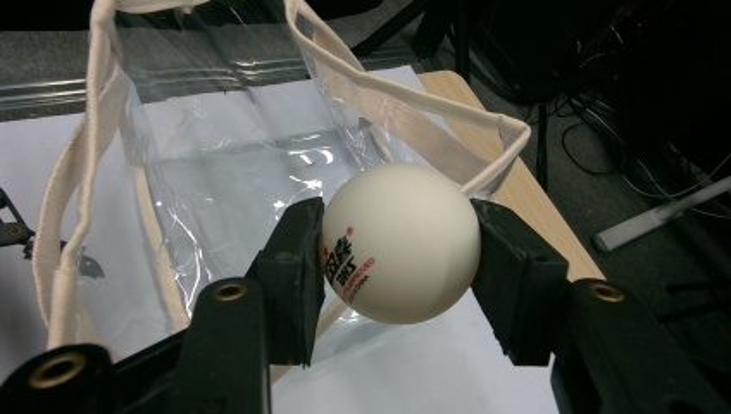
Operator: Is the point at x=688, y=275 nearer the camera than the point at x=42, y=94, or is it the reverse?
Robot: point at x=42, y=94
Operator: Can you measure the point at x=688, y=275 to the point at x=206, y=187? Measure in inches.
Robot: 65.6
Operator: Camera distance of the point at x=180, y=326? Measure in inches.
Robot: 11.1
